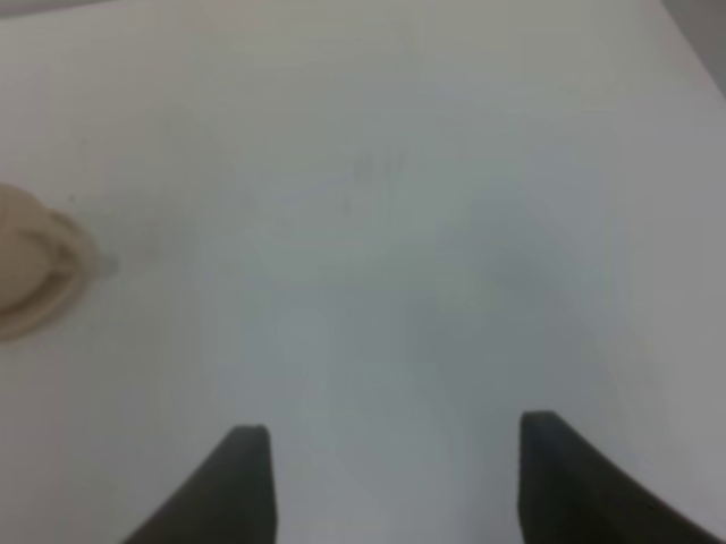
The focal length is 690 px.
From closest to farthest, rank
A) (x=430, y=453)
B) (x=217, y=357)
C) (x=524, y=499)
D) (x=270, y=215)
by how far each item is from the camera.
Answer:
(x=524, y=499)
(x=430, y=453)
(x=217, y=357)
(x=270, y=215)

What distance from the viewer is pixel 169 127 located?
56.6 centimetres

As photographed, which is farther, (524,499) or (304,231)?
(304,231)

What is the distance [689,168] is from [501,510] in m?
0.278

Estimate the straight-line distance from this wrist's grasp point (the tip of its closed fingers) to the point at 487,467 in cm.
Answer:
26.5

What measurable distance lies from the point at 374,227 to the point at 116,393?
197 mm

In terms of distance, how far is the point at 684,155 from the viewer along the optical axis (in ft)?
1.602

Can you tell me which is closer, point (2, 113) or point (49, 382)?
point (49, 382)

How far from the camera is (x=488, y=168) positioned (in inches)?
19.75

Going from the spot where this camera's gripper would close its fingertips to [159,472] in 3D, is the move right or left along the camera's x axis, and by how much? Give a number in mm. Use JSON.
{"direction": "left", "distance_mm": 116}

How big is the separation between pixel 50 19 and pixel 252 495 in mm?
707

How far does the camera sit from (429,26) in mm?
611

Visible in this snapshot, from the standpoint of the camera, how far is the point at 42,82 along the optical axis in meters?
0.620

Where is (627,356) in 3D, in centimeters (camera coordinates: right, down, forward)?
(15.0, 4.8, 39.9)

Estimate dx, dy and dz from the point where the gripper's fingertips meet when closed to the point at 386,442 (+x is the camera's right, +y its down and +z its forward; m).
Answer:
(0.009, 0.064, 0.261)

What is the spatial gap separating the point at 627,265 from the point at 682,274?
1.24 inches

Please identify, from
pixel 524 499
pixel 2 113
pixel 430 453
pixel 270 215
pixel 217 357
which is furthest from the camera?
pixel 2 113

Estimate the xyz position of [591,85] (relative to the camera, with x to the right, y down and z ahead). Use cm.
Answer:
(17.6, -14.6, 54.4)

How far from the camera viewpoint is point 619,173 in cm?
48.5

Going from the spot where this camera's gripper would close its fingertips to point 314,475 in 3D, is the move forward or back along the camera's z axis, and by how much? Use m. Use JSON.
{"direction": "forward", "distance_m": 0.254}

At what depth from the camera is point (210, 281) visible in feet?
1.522

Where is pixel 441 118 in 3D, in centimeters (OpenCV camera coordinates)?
(5.9, -12.0, 53.8)

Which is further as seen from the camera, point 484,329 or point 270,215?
point 270,215

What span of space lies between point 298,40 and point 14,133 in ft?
0.830

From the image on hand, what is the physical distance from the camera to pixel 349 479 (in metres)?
0.370

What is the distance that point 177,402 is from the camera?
0.410 m
